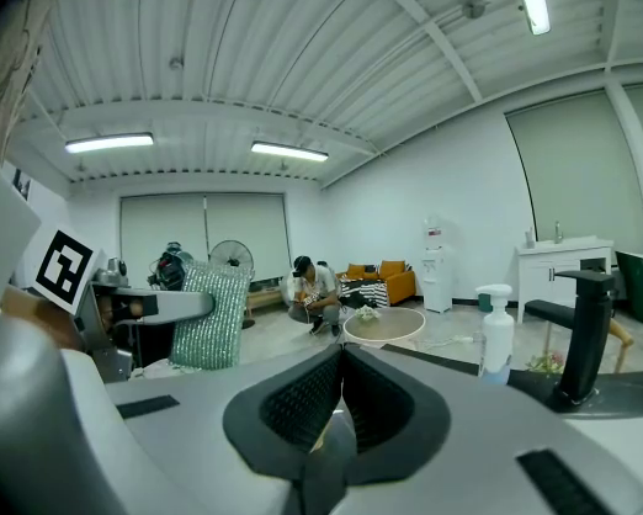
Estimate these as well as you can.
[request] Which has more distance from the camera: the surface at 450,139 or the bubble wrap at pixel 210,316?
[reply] the surface at 450,139
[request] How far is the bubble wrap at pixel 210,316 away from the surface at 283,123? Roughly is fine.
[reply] 2.6 m
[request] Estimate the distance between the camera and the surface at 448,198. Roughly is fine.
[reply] 2.2 m
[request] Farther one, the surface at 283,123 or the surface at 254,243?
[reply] the surface at 254,243
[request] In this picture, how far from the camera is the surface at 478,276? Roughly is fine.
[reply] 2.0 m
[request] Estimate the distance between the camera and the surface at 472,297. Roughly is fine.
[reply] 2.0 m
